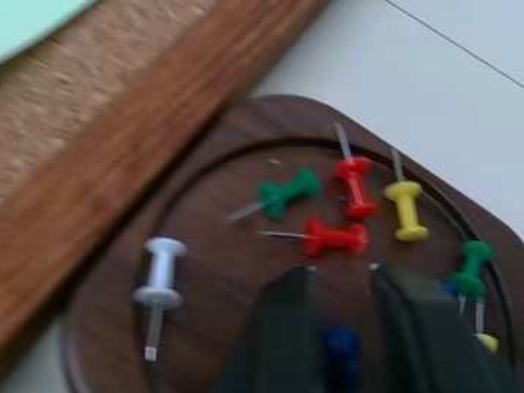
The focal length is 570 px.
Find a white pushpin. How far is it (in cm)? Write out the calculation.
Position in the image: (157, 294)
Edge pixels: (153, 360), (163, 237)
Size in pixels = √((163 − 153)² + (360 − 237)²) = 123 px
Physical size ≈ 2.4 cm
Distance from the camera = focal length × physical size / size in pixels = 570 × 2.4 / 123 = 11.1 cm
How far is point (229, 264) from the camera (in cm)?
11.8
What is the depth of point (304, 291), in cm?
8.5
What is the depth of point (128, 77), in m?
0.128
